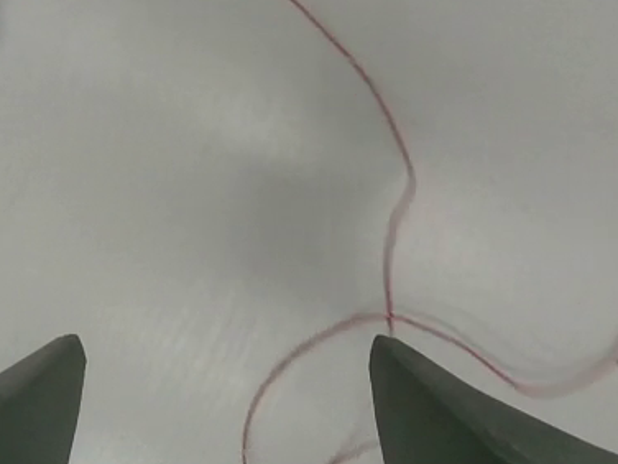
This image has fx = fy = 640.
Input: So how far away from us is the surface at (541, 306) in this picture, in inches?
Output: Along the camera's viewing axis, the surface at (541, 306) is 11.6 in out.
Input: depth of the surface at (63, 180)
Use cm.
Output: Relative to the camera, the surface at (63, 180) sits at a depth of 28.9 cm.
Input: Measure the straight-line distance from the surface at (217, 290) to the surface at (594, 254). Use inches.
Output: The vector from the surface at (217, 290) to the surface at (594, 254) has a length of 6.5 in.
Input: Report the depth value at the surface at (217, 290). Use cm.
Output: The distance from the camera to the surface at (217, 290) is 29.5 cm.
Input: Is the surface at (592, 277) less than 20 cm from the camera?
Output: No.
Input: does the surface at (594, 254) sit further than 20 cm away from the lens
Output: Yes.
